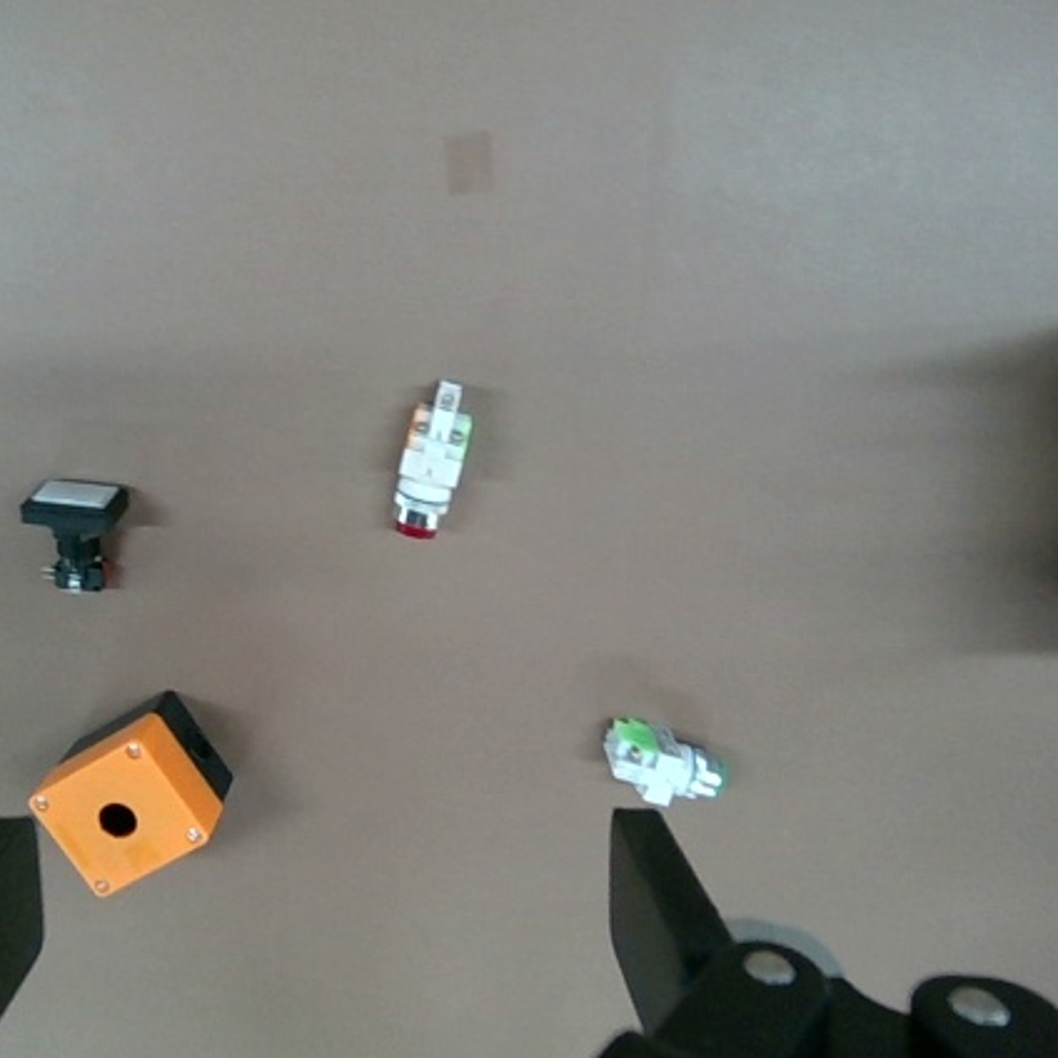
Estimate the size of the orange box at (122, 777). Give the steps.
Physical size ≈ 8.4 cm
Endpoints: (92, 734), (178, 857)
Size in pixels = √((178 - 92)² + (857 - 734)²) = 150 px
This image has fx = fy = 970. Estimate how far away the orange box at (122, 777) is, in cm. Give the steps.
Depth = focal length · physical size / size in pixels = 970 · 8.4 / 150 = 54.3 cm
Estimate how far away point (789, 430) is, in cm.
51.5
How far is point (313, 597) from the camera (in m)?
0.56
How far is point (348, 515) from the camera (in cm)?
54.2
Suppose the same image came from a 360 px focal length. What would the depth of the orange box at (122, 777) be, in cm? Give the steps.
Depth = focal length · physical size / size in pixels = 360 · 8.4 / 150 = 20.2 cm
